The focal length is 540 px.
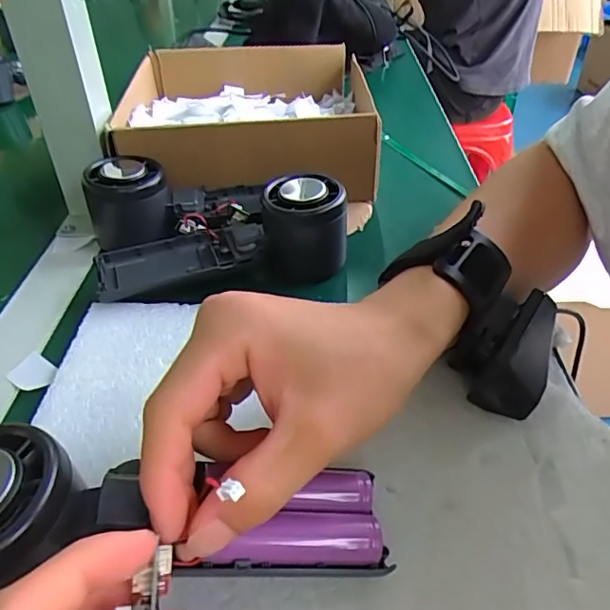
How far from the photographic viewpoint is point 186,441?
0.173m

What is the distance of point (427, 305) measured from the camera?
0.232 metres

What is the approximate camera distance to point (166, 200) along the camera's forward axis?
385 mm

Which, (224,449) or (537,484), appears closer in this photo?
(224,449)

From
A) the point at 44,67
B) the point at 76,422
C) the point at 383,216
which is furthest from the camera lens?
the point at 383,216

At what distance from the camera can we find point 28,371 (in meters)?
0.301

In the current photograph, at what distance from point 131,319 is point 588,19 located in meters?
1.793

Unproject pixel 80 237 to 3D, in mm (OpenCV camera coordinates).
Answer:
(-169, -51, 408)

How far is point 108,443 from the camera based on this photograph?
0.829 feet

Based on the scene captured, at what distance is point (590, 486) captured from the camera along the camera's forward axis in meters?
0.233

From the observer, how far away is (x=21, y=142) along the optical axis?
0.697 m

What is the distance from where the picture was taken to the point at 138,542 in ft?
0.501

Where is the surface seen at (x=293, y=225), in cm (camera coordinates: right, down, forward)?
(-0.7, -5.0, 33.8)

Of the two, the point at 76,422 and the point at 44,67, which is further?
the point at 44,67

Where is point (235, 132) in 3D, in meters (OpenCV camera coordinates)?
(-0.051, -0.125, 0.392)

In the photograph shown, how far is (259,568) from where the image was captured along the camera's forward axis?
0.616 ft

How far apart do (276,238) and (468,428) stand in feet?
0.546

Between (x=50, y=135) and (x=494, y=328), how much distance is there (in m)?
0.337

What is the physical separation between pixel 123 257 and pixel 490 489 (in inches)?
10.11

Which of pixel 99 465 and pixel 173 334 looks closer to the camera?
pixel 99 465

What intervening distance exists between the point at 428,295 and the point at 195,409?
115 mm

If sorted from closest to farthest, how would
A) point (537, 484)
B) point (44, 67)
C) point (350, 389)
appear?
point (350, 389) < point (537, 484) < point (44, 67)
